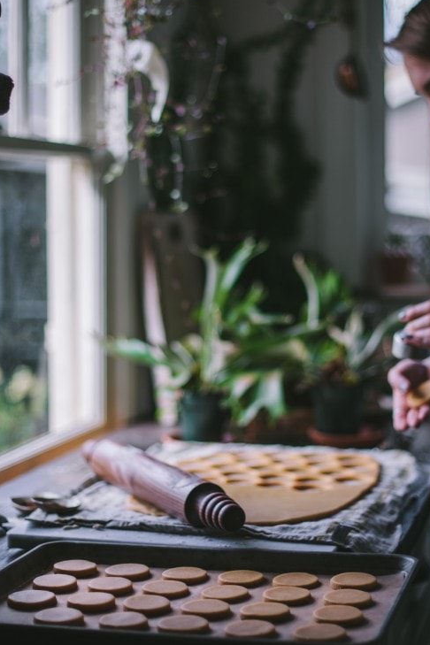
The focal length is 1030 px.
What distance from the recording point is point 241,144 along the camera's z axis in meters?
3.50

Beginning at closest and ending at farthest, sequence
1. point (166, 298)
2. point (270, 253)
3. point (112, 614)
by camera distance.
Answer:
point (112, 614) → point (166, 298) → point (270, 253)

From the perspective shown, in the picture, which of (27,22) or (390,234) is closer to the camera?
(27,22)

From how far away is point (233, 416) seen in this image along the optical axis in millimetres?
2486

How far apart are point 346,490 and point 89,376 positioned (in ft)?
3.49

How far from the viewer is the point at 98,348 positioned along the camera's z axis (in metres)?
2.62

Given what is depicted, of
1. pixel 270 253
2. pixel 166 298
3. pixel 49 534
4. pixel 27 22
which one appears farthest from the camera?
pixel 270 253

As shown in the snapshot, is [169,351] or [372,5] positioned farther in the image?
[372,5]

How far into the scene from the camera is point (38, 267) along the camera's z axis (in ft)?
8.18

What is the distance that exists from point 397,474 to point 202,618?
0.75 metres

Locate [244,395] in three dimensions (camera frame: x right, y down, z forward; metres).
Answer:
(0.07, 0.17, 2.49)

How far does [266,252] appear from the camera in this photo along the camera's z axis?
11.3ft

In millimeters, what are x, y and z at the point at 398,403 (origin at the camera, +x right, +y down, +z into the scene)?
(320, 142, 1792)

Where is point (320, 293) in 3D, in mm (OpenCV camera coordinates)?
(293, -81, 2842)

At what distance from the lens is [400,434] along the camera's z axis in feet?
7.81

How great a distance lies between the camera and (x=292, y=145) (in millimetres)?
3510

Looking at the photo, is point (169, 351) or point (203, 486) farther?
point (169, 351)

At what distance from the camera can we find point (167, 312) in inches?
110

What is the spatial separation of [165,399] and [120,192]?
1.81 feet

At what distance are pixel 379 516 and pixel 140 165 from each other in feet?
4.45

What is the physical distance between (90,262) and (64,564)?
4.26 feet

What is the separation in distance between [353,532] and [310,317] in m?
1.26

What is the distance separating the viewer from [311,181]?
3535mm
